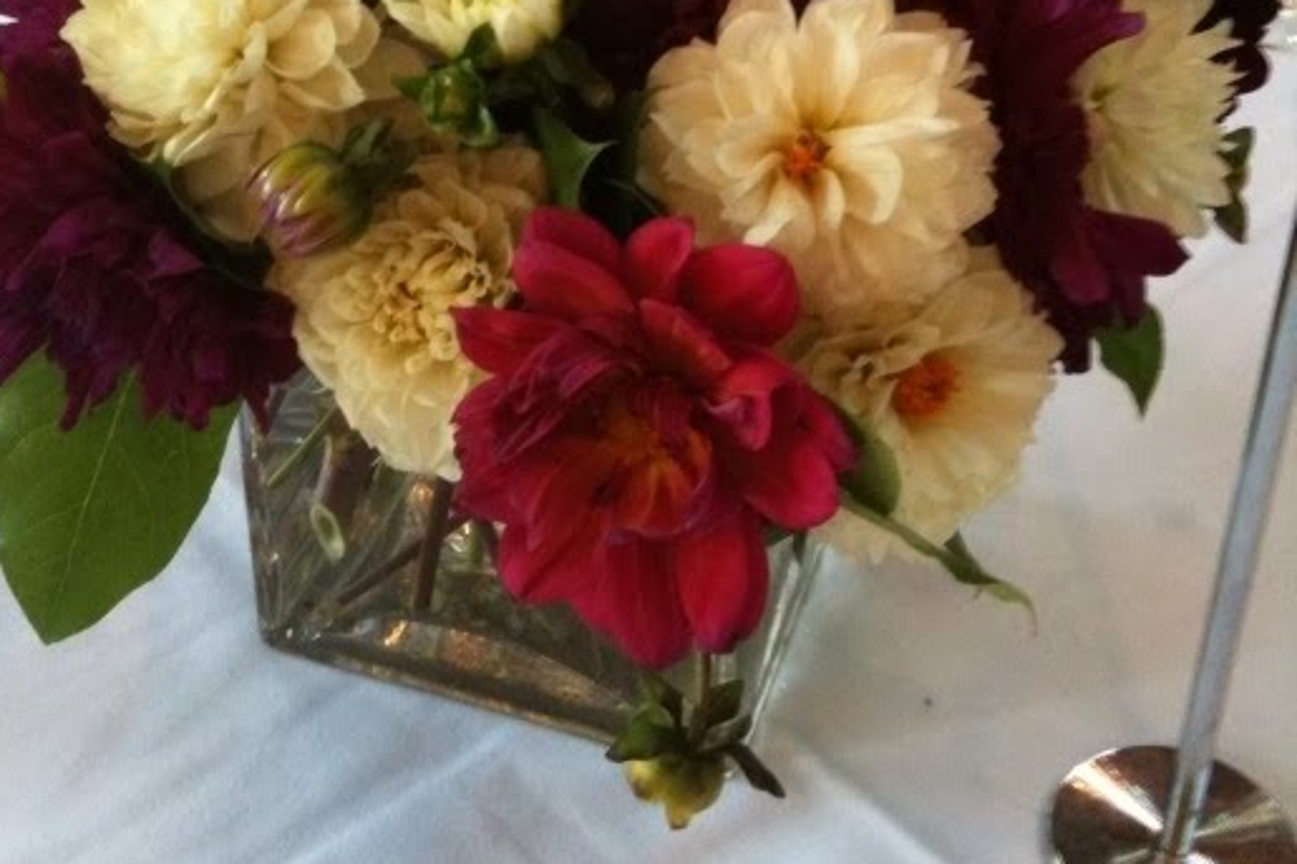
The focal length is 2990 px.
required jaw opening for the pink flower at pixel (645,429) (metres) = 0.11
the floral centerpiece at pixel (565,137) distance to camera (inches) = 32
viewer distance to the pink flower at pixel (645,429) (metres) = 0.79
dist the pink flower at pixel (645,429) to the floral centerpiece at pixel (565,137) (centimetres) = 9
